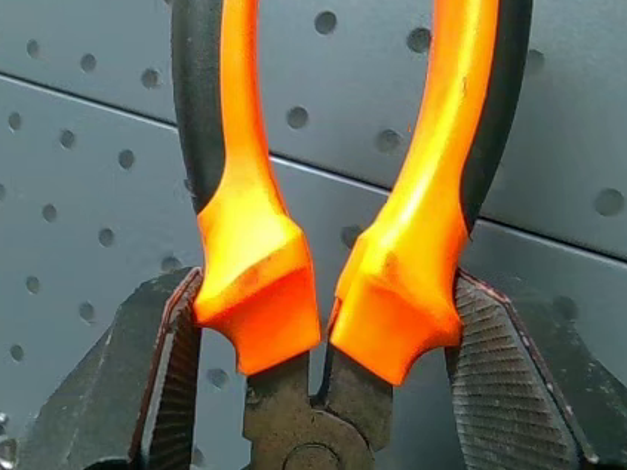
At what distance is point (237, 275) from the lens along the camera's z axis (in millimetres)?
81

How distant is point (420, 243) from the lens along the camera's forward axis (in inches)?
3.37

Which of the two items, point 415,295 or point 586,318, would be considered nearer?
point 415,295

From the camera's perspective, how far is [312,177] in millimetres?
148

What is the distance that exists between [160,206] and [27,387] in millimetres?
80

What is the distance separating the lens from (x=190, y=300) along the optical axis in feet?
0.282

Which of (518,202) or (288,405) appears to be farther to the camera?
(518,202)

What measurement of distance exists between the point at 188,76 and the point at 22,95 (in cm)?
13.3

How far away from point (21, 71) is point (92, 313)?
8.4 cm

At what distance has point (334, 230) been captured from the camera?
0.480 feet

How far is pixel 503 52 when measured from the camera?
83mm

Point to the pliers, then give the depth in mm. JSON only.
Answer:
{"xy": [399, 273], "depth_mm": 85}

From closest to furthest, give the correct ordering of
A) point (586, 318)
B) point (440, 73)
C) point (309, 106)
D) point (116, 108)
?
1. point (440, 73)
2. point (586, 318)
3. point (309, 106)
4. point (116, 108)

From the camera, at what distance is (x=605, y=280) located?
0.415 ft

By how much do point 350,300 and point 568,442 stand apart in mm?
35

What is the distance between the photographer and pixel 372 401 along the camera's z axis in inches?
3.55

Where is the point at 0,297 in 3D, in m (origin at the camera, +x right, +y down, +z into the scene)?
(-0.106, 0.021, 0.188)

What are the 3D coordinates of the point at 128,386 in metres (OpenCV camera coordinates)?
(-0.022, 0.018, 0.067)
